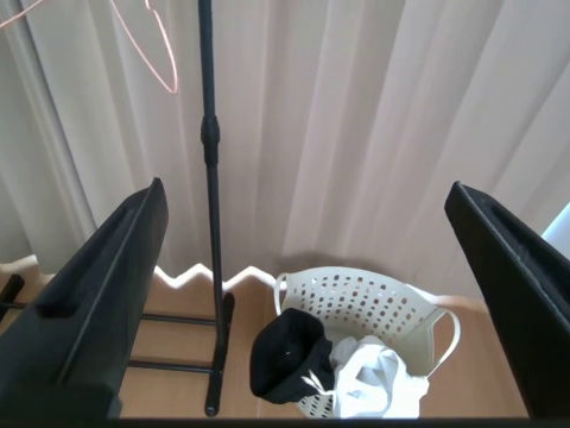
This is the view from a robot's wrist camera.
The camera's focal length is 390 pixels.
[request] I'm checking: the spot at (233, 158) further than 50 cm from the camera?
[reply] Yes.
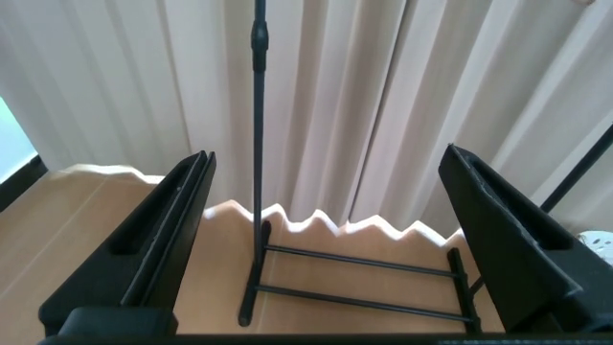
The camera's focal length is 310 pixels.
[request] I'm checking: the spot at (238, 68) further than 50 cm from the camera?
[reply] Yes.
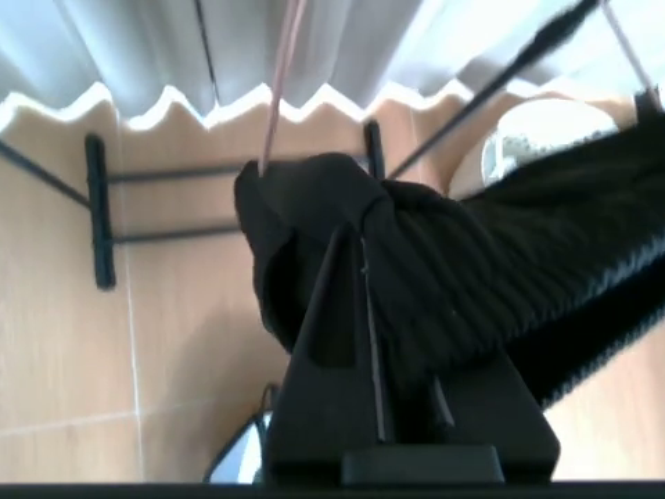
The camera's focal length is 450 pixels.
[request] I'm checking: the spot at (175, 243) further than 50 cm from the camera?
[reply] Yes.
